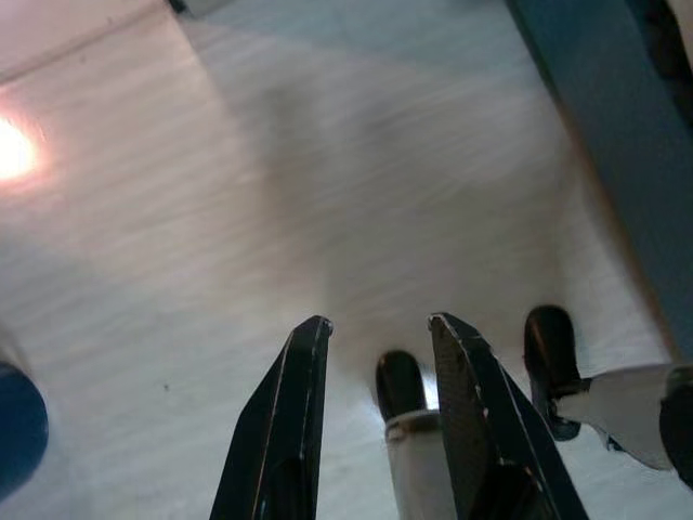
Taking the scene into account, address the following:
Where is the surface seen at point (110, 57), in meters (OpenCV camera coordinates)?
(-0.391, -0.330, 0.720)

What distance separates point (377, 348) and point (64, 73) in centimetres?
67.1

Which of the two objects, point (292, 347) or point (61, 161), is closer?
point (292, 347)

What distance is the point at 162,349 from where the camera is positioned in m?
0.661

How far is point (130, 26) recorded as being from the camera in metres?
0.725

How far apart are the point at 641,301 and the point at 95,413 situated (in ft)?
2.687

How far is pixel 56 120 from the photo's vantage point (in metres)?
0.705

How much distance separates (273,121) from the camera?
68.8 centimetres

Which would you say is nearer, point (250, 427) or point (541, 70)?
point (250, 427)

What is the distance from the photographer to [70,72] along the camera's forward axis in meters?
0.715

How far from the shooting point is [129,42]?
721mm

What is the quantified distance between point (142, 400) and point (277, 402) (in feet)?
2.212

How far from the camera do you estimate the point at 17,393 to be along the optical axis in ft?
2.072

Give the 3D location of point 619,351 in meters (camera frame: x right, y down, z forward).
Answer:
(0.389, 0.133, 0.627)

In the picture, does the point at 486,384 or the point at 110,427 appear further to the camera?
the point at 110,427

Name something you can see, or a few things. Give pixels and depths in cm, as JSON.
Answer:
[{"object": "wooden floor", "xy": [217, 195], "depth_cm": 67.7}]

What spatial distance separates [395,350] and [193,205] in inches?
14.89

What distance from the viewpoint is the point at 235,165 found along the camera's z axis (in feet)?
2.235
